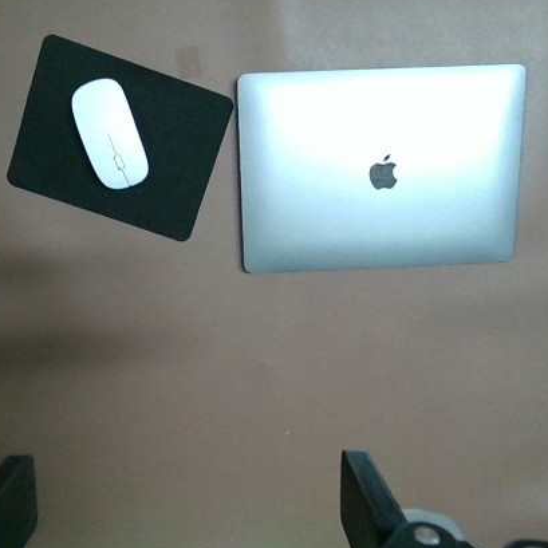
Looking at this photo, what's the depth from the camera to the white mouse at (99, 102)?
523 mm
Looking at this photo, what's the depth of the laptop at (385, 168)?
554 mm
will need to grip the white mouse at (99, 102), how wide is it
54 mm
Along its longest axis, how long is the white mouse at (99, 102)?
109 mm
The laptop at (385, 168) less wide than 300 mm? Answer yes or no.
yes
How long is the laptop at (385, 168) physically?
301 mm
